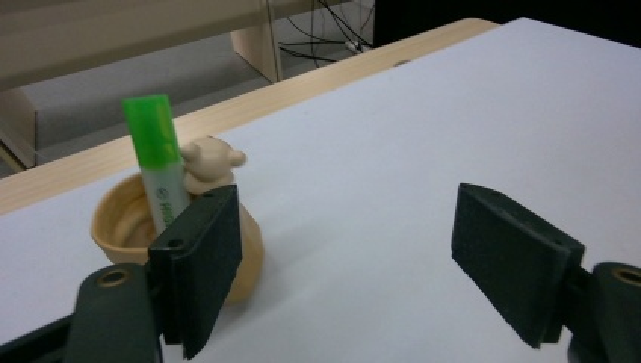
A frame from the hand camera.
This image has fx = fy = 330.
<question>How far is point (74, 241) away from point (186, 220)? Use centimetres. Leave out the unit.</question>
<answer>24.7</answer>
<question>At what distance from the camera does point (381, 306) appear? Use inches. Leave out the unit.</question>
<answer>8.5</answer>
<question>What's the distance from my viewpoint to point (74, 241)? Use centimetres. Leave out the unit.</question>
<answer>26.1</answer>
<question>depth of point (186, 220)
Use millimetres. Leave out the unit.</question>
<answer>79</answer>
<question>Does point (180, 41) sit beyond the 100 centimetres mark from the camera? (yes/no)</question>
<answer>Yes.</answer>
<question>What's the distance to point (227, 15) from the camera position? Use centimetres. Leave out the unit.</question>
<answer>146.9</answer>
